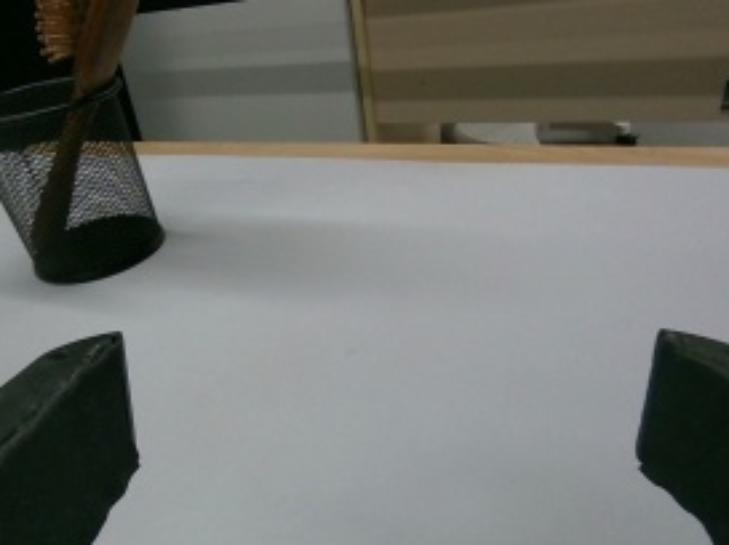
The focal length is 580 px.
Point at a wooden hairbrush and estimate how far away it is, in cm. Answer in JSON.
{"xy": [78, 36], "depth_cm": 28.3}
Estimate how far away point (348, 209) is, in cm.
37.2
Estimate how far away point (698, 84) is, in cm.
120.1
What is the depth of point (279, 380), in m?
0.238
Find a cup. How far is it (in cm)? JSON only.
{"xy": [76, 196], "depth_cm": 31.3}
